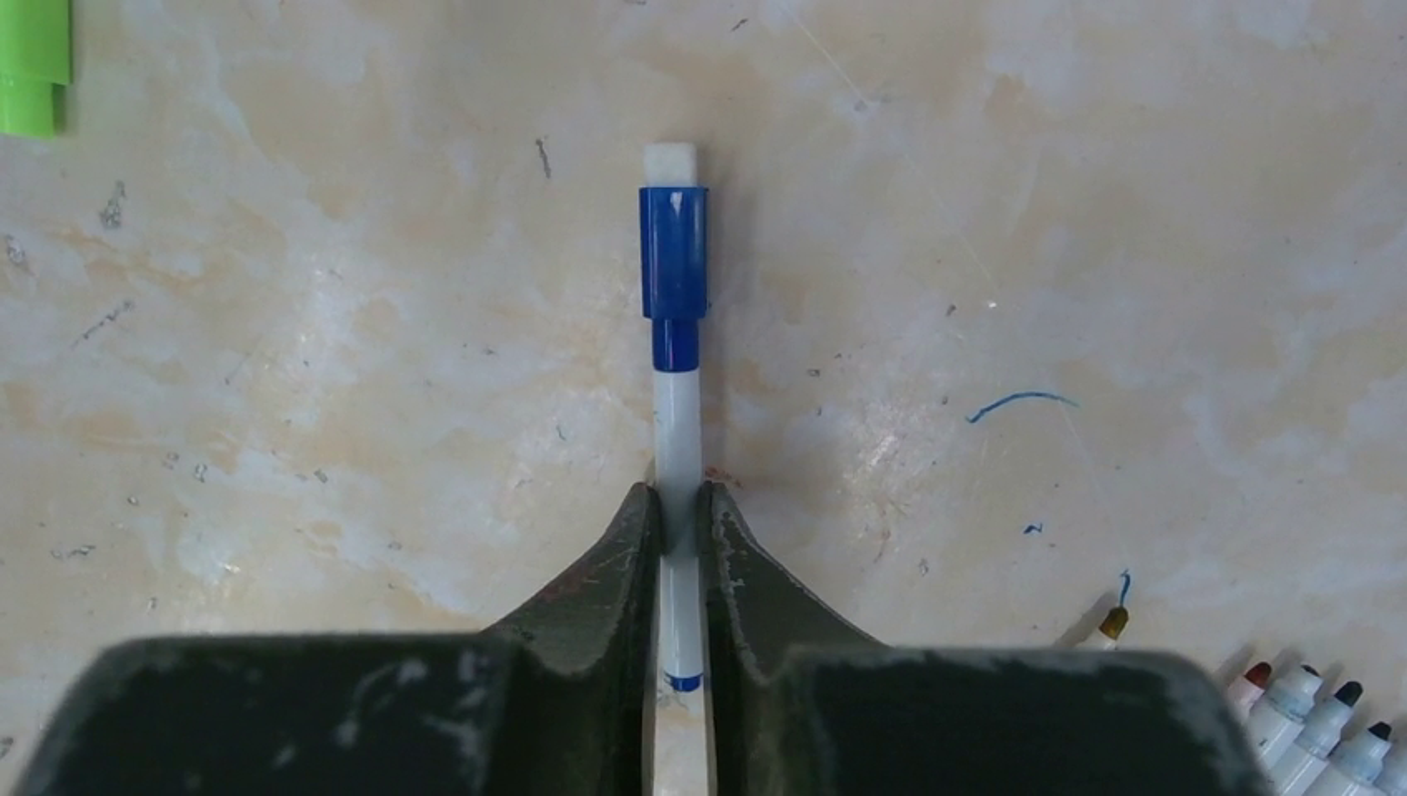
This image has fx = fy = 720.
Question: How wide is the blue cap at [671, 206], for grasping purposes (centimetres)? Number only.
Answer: 1.1

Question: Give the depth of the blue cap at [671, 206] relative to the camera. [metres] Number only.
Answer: 0.126

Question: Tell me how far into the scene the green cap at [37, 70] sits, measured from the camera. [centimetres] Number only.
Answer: 13.3

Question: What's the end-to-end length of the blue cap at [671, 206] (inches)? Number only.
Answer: 1.3

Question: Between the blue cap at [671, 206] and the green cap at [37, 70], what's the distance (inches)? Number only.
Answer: 4.8

